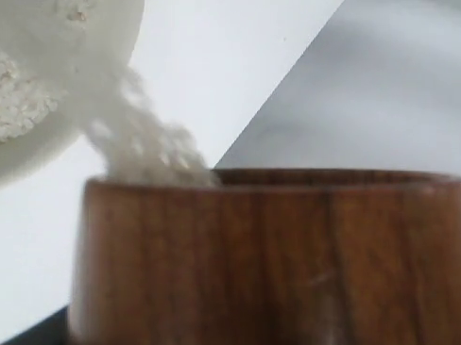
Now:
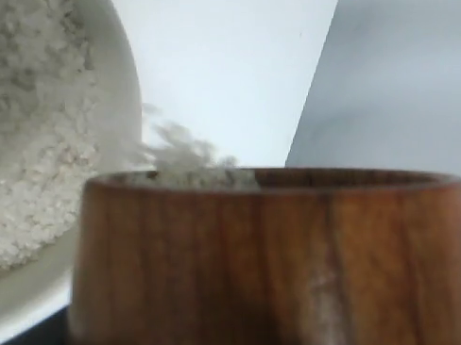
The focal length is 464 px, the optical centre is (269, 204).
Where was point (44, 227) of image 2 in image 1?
[2, 124]
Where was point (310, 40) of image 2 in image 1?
[290, 49]
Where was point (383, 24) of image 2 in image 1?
[356, 61]
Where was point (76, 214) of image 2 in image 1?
[33, 123]
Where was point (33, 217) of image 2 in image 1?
out of view
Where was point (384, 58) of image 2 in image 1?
[346, 92]
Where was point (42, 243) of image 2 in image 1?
out of view
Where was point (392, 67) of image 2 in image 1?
[350, 103]
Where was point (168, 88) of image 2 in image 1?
[153, 40]
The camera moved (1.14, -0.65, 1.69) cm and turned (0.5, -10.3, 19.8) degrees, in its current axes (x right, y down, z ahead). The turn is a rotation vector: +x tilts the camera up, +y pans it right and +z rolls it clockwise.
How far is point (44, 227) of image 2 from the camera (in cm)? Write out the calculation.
Match in image 1: (2, 124)
Lens distortion: small
Without the rotation = (2, 124) rotated by (-0.5, 10.3, -19.8) degrees = (93, 208)
Disparity in x = 93 - 44 = 49 px
Pixels from centre = 93 - 269 = -176 px
Depth = (focal length * move right - pixels from centre * move ahead) / disparity = (464 * 1.14 - (-176) * 1.69) / 49 = (528.96 - (-297.44)) / 49 = 826.4 / 49 = 16.9 cm
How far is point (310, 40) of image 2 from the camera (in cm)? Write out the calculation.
Match in image 1: (290, 49)
Lens distortion: small
Without the rotation = (290, 49) rotated by (-0.5, 10.3, -19.8) degrees = (319, 39)
Disparity in x = 319 - 310 = 9 px, too small to triangulate
Depth ≈ 44.8 cm
